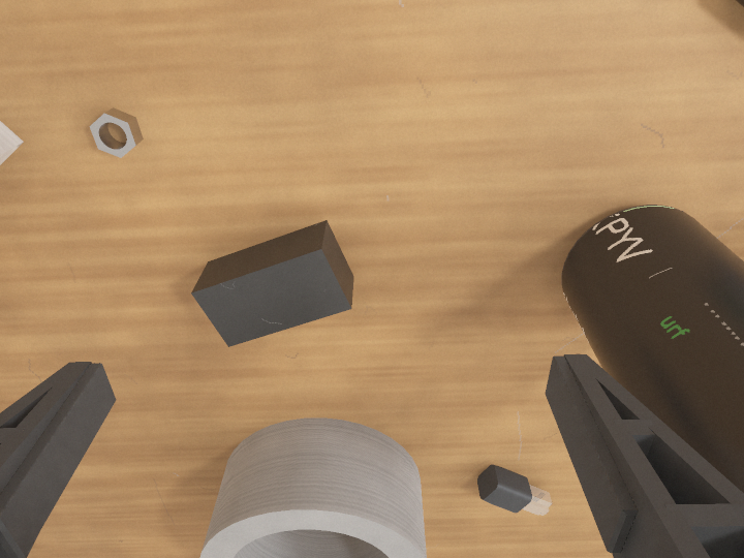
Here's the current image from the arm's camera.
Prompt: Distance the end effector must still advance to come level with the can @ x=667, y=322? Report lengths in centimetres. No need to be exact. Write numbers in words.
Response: Four centimetres

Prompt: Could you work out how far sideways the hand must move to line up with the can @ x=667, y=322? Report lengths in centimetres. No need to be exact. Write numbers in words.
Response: Nine centimetres right

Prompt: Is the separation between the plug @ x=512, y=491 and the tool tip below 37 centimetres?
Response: Yes

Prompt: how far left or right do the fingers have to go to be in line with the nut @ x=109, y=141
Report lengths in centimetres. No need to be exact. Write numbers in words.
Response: Eight centimetres left

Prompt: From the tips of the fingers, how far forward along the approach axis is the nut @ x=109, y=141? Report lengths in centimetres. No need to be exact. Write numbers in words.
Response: Ten centimetres

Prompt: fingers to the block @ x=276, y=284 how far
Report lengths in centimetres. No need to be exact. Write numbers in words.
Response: Nine centimetres

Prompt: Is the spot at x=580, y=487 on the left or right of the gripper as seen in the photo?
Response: Right

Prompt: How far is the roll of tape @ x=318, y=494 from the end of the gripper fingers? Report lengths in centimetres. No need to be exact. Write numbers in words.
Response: Fourteen centimetres

